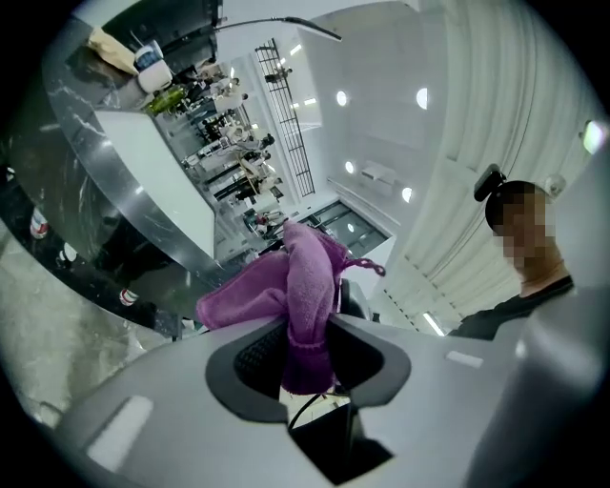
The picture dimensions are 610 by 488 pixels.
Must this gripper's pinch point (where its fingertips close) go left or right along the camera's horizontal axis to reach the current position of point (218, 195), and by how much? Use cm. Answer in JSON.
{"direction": "left", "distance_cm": 152.5}

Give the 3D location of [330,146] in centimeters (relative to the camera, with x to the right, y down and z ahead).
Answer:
(117.2, -452.6, 581.7)

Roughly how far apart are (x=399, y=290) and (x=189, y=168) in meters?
4.148

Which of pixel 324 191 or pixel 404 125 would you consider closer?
pixel 404 125

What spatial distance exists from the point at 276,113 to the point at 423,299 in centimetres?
720.9

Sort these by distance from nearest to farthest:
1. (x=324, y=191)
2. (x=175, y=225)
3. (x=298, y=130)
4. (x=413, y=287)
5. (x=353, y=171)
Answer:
(x=175, y=225)
(x=413, y=287)
(x=298, y=130)
(x=353, y=171)
(x=324, y=191)

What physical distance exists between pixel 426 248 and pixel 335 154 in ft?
19.929

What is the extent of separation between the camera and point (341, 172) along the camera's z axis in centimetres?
670.8

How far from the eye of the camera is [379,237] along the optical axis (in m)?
5.498

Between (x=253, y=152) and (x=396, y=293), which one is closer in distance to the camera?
(x=253, y=152)

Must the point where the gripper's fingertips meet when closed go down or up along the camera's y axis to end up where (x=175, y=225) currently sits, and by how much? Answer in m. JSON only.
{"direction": "up", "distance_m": 0.093}

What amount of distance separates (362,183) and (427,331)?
6018mm

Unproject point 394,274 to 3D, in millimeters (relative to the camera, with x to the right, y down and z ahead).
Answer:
(2094, 706, 3036)

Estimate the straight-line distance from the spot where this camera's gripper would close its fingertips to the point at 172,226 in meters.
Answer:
0.302

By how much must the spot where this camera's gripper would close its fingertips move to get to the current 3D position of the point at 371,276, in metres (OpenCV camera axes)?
(2.100, 0.963, 4.176)

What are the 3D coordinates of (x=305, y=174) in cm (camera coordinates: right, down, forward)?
(4.0, -340.2, 659.7)

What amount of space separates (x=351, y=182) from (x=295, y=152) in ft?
9.824

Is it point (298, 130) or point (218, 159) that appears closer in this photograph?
point (218, 159)

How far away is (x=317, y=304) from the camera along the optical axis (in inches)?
3.47

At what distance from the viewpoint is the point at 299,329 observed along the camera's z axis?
0.084m

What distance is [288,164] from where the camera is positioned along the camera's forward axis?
5.874 meters

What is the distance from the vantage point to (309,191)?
24.066 feet

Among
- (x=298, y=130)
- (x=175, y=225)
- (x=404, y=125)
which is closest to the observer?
(x=175, y=225)

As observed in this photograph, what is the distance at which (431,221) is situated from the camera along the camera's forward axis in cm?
160.5

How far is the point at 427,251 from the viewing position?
190.5cm

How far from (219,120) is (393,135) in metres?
5.356

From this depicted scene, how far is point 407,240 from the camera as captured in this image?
1.954 m
